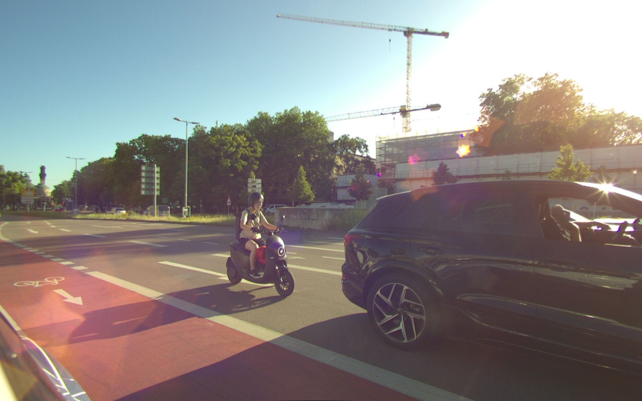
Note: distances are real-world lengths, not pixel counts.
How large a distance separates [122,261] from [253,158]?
61.6 metres

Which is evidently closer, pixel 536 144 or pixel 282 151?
pixel 536 144

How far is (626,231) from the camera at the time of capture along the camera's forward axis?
343cm

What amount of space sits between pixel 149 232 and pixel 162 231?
90 cm

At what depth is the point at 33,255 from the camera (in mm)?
10369

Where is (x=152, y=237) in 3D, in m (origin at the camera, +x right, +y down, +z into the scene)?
(-7.79, 1.75, 15.93)

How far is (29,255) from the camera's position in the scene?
1032 cm

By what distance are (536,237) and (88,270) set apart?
8.83 metres

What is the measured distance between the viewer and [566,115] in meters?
50.5

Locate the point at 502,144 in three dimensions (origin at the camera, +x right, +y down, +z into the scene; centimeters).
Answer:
(2886, -817, 5153)

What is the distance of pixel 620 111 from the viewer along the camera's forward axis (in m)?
54.9

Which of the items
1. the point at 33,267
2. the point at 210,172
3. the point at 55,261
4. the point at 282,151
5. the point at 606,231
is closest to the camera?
the point at 606,231

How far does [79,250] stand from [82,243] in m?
2.36

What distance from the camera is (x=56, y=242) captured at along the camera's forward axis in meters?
14.1

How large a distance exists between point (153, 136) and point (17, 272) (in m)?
75.3

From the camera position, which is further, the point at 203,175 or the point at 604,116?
the point at 203,175

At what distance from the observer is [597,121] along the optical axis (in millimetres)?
46987

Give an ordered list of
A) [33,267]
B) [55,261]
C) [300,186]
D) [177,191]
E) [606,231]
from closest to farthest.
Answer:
[606,231] < [33,267] < [55,261] < [300,186] < [177,191]

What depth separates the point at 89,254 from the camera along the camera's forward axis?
10292 millimetres

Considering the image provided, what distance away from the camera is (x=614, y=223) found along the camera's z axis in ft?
12.1

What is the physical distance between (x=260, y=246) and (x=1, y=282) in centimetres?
539

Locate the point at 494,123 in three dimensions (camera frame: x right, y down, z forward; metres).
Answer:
(28.15, -11.71, 52.73)
